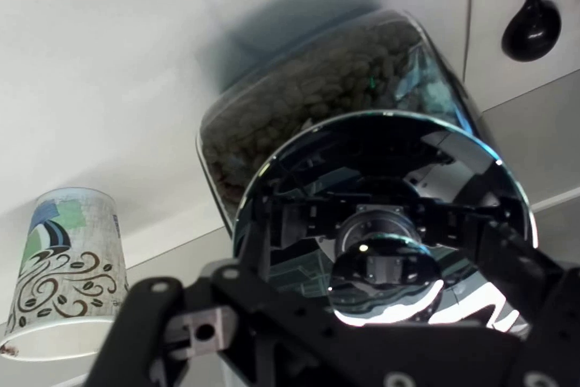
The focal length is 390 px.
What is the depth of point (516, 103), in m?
0.364
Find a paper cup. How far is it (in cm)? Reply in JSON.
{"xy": [72, 288], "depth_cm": 26.4}
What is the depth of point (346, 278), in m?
0.148
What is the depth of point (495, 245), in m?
0.147
